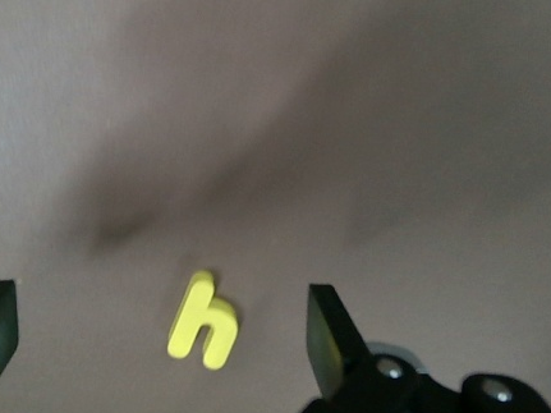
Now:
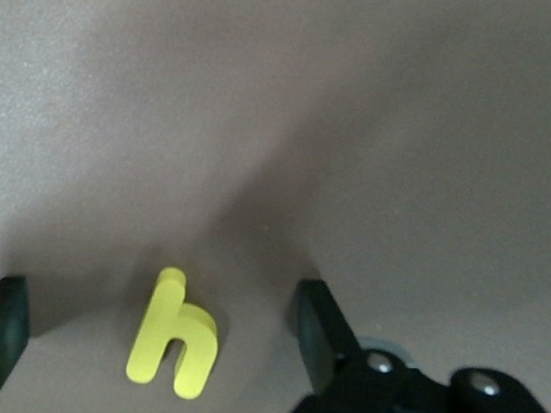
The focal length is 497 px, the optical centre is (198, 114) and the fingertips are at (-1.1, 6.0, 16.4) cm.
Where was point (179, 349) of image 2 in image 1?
[207, 333]
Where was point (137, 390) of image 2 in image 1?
[175, 363]
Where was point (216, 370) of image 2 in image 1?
[235, 348]
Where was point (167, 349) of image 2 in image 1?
[198, 332]
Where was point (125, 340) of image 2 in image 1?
[165, 325]
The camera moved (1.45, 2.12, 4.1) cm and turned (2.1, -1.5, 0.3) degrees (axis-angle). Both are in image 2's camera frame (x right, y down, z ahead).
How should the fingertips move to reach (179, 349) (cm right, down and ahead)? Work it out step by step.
Same point in image 1: (207, 333)
Lens distortion: small
Corrected for the turn = (207, 333) rotated by (-2.1, 1.5, -0.3) degrees = (222, 355)
Shift in x = 222 - 179 = 43 px
Pixels from centre = 222 - 198 = 24 px
Depth = (focal length * move right - pixels from centre * move ahead) / shift = (497 * 1.45 - 24 * 4.1) / 43 = (720.65 - 98.4) / 43 = 622.25 / 43 = 14.5 cm
Right of the camera = (x - centre x) * depth / focal length = (179 - 198) * 14.5 / 497 = -0.6 cm
Down from the camera = (y - centre y) * depth / focal length = (349 - 114) * 14.5 / 497 = 6.9 cm
From the fingertips = (right, down, depth) - fingertips = (-0.6, 6.9, 14.5) - (-1.1, 6.0, 16.4) = (0.5, 0.9, -1.9) cm
Between the fingers? yes
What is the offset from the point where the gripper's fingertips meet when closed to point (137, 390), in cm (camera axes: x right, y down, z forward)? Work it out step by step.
Same point in image 1: (175, 363)
Lens distortion: small
Corrected for the turn = (175, 363) rotated by (-2.1, 1.5, -0.3) degrees = (189, 386)
Shift in x = 189 - 137 = 52 px
Pixels from centre = 189 - 198 = -9 px
Depth = (focal length * move right - pixels from centre * move ahead) / shift = (497 * 1.45 - (-9) * 4.1) / 52 = (720.65 - (-36.9)) / 52 = 757.55 / 52 = 14.6 cm
Right of the camera = (x - centre x) * depth / focal length = (137 - 198) * 14.6 / 497 = -1.8 cm
Down from the camera = (y - centre y) * depth / focal length = (390 - 114) * 14.6 / 497 = 8.1 cm
From the fingertips = (right, down, depth) - fingertips = (-1.8, 8.1, 14.6) - (-1.1, 6.0, 16.4) = (-0.7, 2.1, -1.8) cm
Between the fingers? no
